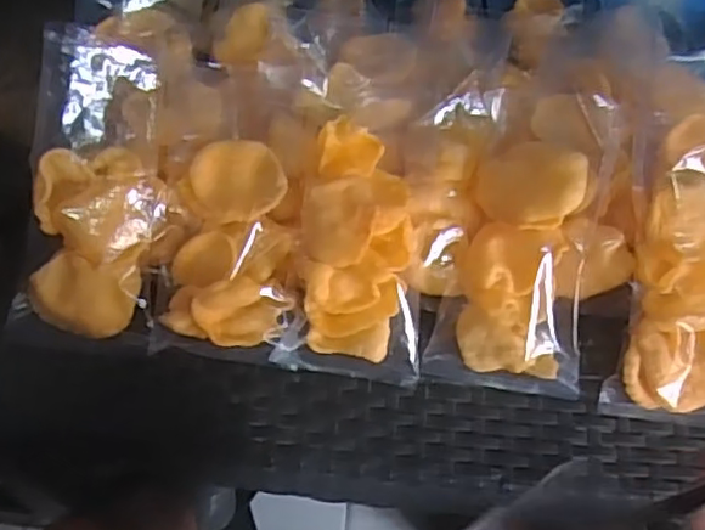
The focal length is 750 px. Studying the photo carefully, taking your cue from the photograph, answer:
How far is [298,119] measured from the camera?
48.2 centimetres

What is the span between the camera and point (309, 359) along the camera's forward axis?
480mm

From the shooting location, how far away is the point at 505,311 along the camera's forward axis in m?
0.476

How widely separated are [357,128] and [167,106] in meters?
0.129

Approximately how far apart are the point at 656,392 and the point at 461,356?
0.121 meters

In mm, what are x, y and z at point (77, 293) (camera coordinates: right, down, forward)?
(-168, 17, 458)

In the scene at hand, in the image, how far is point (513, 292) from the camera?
0.478 m

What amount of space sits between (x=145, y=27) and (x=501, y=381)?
0.336 metres

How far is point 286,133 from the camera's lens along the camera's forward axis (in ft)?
1.592

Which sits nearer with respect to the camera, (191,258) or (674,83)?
(191,258)

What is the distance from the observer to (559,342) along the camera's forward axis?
46.8cm

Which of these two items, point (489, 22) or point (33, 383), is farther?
point (489, 22)

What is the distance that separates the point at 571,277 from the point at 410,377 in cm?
11.9

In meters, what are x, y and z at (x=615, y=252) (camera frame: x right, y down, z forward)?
(0.165, -0.008, 0.472)

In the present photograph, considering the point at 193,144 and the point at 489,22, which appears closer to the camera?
the point at 193,144

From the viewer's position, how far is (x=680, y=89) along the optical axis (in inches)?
21.63

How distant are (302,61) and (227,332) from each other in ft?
0.598

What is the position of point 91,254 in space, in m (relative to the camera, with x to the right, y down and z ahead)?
(-0.157, -0.006, 0.451)

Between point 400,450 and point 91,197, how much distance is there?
0.794 feet

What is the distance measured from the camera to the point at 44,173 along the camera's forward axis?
44.6 cm

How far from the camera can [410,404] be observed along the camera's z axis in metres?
0.470
